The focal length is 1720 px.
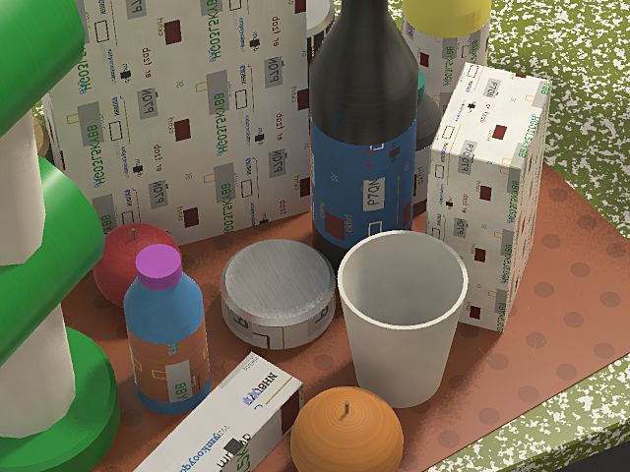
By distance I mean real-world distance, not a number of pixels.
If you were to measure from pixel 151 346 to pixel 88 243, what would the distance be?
108 mm

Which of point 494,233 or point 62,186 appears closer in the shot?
point 62,186

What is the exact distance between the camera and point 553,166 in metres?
1.38

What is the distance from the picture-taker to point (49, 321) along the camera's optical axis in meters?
1.11

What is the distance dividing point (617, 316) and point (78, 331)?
39.8 cm

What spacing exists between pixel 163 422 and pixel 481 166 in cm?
29.1

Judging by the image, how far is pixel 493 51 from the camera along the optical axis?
4.845 feet

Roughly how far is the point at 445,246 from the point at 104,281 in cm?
25.4

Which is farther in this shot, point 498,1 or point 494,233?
point 498,1

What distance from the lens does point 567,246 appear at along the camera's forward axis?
1325 millimetres

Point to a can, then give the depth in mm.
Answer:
(278, 294), 1250 mm

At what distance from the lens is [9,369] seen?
43.82 inches

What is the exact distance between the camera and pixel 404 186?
123.9 centimetres

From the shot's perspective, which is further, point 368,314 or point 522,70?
point 522,70

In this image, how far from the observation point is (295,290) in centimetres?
125.3

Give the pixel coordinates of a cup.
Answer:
(404, 297)

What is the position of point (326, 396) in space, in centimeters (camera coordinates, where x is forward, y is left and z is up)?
(115.1, -0.8, -10.8)

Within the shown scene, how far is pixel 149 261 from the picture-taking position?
3.738 feet

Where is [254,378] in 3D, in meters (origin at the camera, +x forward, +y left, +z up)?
(1.194, 0.042, -0.099)
